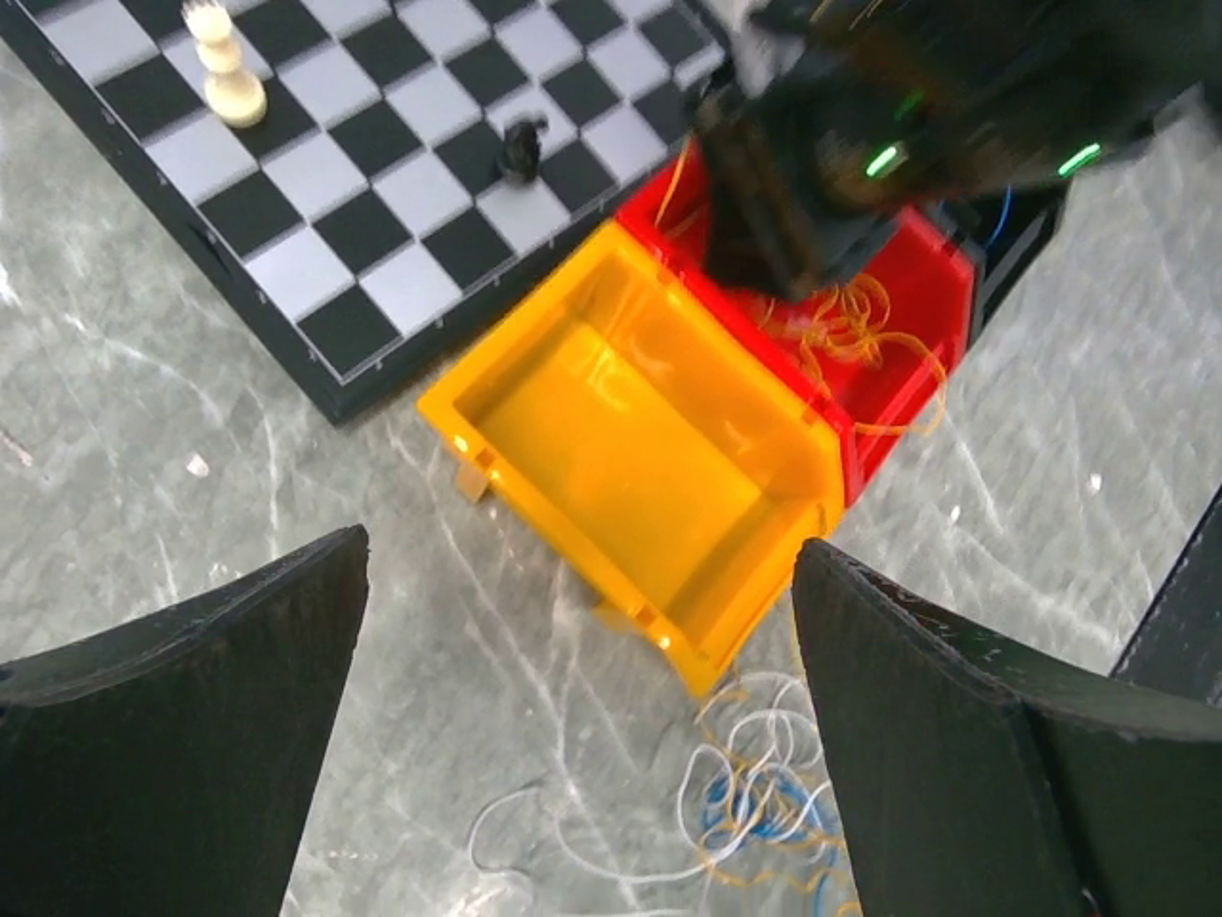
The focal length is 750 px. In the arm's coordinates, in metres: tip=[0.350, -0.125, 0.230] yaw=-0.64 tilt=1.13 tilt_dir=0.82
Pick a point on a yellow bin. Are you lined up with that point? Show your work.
Yellow bin: pixel (608, 409)
Spot straight below the gripper: (496, 604)
Gap right in the picture ≈ 0.051 m
Gap up in the picture ≈ 0.100 m
Picture right, in the arm's axes = (cos(yaw), sin(yaw)) = (cos(-0.64), sin(-0.64)) = (0.802, -0.597)
Picture up, in the arm's axes = (-sin(yaw), cos(yaw)) = (0.597, 0.802)
Move = gap right · picture right + gap up · picture up = 0.051 · (0.802, -0.597) + 0.100 · (0.597, 0.802) = (0.101, 0.050) m
Target = tip + move = (0.350, -0.125) + (0.101, 0.050) = (0.451, -0.075) m
Length of the move = √(0.101² + 0.050²) = 0.113 m
Lined up (within 0.02 m)? 0.113 ≥ 0.02, so no
